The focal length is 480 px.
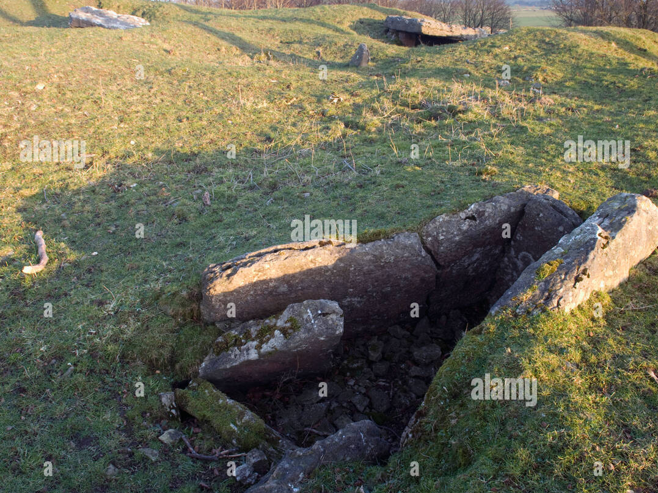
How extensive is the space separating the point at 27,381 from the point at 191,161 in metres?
6.63

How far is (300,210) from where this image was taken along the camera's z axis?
9119 millimetres

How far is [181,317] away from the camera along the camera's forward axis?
6.71 m

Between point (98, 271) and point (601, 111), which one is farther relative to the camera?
point (601, 111)

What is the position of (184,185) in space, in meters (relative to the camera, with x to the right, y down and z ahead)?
(-3.17, -1.34, 10.41)

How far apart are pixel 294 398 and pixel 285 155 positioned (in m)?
6.66

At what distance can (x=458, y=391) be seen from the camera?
496cm

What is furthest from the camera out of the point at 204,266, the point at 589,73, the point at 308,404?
the point at 589,73

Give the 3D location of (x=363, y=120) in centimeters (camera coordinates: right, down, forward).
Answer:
(94, -340, 1296)

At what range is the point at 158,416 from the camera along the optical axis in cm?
559

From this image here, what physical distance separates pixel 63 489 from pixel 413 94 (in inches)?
515

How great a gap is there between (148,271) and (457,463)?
556cm

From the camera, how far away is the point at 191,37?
66.9 ft

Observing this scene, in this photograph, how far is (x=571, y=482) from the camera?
12.5 ft

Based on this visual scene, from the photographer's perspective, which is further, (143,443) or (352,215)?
(352,215)

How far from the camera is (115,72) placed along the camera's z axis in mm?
15403

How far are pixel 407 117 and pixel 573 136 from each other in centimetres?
418

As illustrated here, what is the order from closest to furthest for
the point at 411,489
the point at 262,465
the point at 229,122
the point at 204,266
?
the point at 411,489 < the point at 262,465 < the point at 204,266 < the point at 229,122

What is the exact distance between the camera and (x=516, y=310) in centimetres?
557

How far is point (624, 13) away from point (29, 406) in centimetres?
3797

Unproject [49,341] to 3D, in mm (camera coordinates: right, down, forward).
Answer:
(-3761, 1289, 6330)

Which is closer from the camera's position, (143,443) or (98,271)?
(143,443)

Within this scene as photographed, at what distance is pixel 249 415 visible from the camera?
5444mm
